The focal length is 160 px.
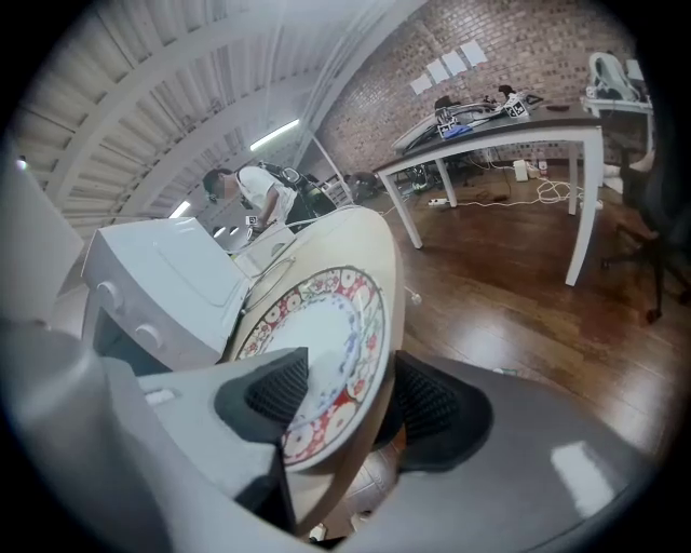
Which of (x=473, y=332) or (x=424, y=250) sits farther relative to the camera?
(x=424, y=250)

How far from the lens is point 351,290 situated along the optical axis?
14.5cm

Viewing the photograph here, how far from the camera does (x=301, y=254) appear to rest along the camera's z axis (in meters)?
0.369

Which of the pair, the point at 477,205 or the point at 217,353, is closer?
the point at 217,353

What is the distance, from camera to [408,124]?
196.2 centimetres

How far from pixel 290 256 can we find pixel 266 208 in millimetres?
868

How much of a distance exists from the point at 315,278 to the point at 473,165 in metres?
2.635

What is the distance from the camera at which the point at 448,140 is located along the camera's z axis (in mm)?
498

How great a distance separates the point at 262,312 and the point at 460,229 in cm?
145.0

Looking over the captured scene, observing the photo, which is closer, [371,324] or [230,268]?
[371,324]

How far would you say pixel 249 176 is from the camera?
38.06 inches

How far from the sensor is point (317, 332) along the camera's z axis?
0.446ft

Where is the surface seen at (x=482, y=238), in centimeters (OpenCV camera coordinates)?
(94.0, -24.2, 96.7)

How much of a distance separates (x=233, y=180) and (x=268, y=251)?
985mm

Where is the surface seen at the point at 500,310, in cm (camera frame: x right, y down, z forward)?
(72.8, 18.6, 61.5)

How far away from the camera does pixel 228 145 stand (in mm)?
2353

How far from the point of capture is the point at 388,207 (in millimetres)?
2432

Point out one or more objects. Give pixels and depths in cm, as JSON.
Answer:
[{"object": "plate", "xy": [323, 335], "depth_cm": 12.9}]
